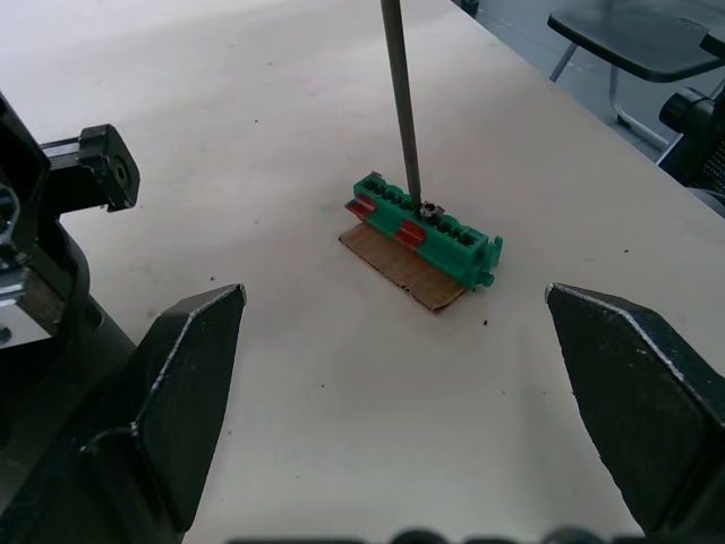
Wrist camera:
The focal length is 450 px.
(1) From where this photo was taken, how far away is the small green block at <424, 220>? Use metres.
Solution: About 0.128m.
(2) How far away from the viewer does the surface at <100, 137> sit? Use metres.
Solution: I'd estimate 0.076m.
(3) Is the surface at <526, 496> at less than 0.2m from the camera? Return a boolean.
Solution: true
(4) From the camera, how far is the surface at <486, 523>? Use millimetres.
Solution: Roughly 89mm.
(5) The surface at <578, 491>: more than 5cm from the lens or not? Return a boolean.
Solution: true
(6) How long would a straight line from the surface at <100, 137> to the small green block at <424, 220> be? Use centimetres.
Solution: Just about 8.2cm.
